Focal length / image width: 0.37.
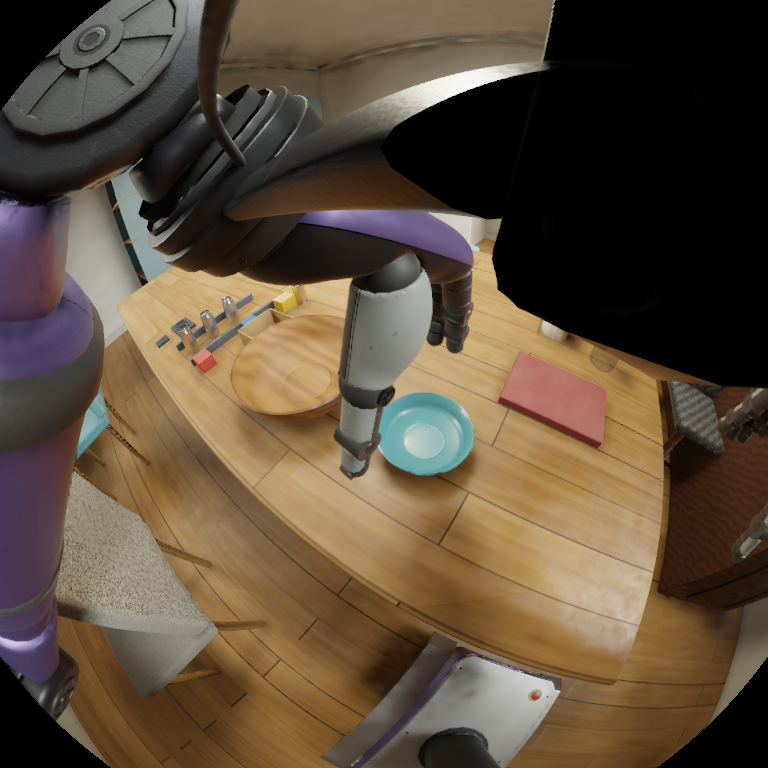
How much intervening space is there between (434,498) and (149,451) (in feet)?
6.063

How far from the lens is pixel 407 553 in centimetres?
39.2

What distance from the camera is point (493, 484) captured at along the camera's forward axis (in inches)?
18.23

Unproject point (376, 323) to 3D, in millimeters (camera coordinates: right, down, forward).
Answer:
(-4, -33, 152)

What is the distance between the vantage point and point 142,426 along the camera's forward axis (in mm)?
1492

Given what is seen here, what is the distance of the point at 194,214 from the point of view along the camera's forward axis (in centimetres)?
6.3

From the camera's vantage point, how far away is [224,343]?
800 millimetres

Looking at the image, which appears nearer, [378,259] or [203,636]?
[378,259]

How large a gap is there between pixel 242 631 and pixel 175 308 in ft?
4.764

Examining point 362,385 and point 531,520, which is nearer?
point 362,385

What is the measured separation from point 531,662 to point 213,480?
1.509 m

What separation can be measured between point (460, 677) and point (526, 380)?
2.840ft

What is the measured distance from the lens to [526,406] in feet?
1.795

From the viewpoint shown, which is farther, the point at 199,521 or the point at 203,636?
the point at 199,521

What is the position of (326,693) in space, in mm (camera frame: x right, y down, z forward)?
(-216, 1161, 588)

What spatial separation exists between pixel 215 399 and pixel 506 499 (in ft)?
2.282

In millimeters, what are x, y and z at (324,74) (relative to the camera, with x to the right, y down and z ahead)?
(-1015, -5277, 2665)

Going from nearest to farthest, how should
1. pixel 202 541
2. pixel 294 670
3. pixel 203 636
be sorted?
1. pixel 203 636
2. pixel 294 670
3. pixel 202 541

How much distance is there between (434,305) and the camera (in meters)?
0.335

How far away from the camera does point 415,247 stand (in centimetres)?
13.8

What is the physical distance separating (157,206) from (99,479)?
2.312 meters

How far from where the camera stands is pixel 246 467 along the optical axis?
0.507m

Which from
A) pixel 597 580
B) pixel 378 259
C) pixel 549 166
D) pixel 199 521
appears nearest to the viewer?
pixel 549 166
